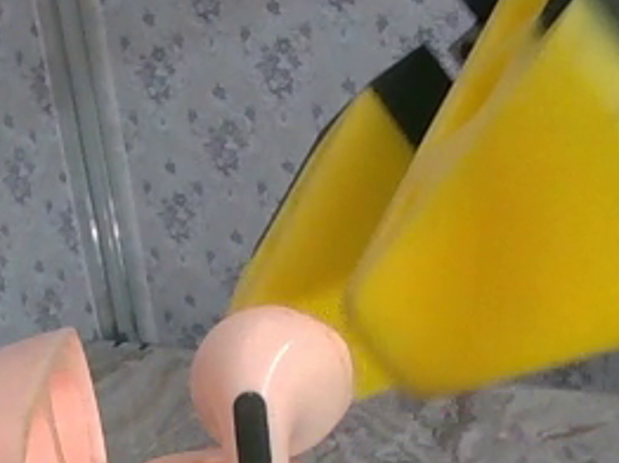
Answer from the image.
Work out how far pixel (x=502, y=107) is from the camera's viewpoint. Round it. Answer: 0.09 m.
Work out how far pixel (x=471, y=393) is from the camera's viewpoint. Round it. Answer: 0.69 m.
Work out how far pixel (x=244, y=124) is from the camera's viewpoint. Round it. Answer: 0.81 m.
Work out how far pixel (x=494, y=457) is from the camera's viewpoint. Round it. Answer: 0.61 m.
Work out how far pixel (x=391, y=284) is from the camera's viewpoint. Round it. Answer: 0.10 m.
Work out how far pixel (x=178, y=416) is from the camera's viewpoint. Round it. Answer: 0.69 m.
